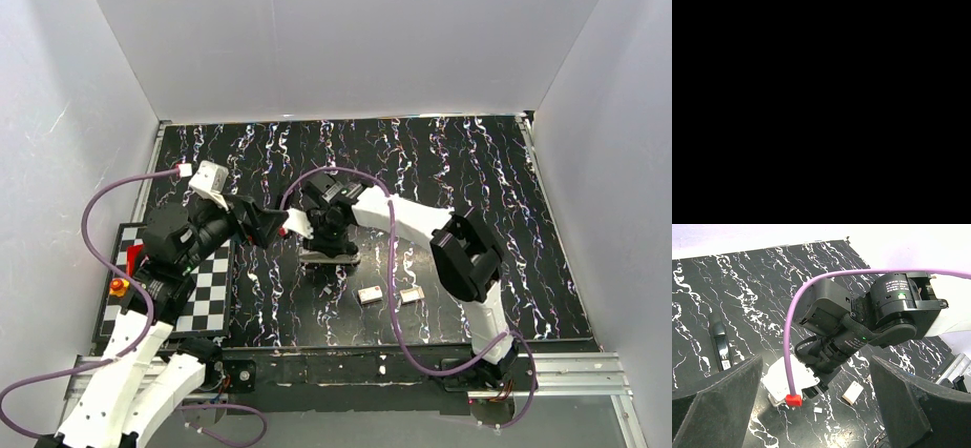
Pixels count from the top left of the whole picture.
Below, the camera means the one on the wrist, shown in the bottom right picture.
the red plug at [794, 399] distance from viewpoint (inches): 8.7
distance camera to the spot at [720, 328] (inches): 15.6
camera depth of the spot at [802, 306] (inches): 9.2
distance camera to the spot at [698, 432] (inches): 2.7
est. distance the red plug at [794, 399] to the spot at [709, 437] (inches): 5.9
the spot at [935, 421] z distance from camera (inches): 2.6
